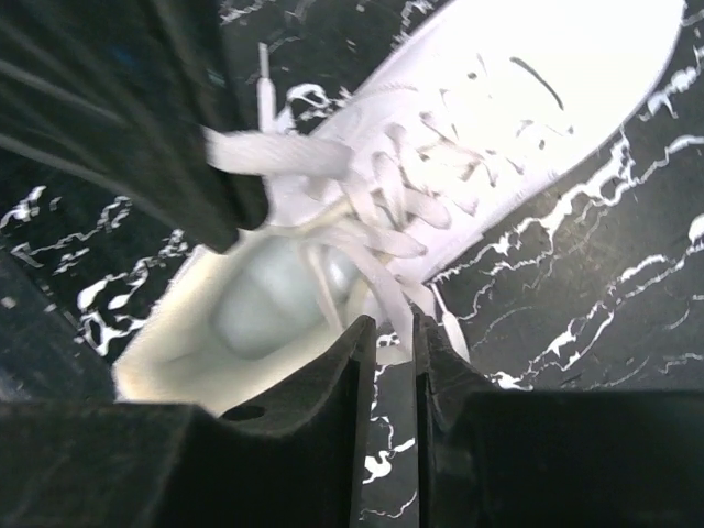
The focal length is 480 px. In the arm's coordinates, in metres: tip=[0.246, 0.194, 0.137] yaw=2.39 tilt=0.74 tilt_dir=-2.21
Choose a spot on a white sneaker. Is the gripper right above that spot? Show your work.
White sneaker: pixel (517, 79)
Going straight down, the gripper lands at: (397, 314)
Error right in the picture ≈ 0.042 m
Error up in the picture ≈ 0.085 m
Picture right, in the arm's axes = (cos(yaw), sin(yaw)) = (cos(2.39), sin(2.39)) = (-0.731, 0.683)
Picture up, in the arm's axes = (-sin(yaw), cos(yaw)) = (-0.683, -0.731)
Move = error right × picture right + error up × picture up = 0.042 × (-0.731, 0.683) + 0.085 × (-0.683, -0.731) = (-0.089, -0.033) m
New position = tip + move = (0.246, 0.194) + (-0.089, -0.033) = (0.157, 0.161) m
Length of the move = √((-0.089)² + (-0.033)²) = 0.095 m
Lined up (within 0.02 m)? 0.095 ≥ 0.02, so no
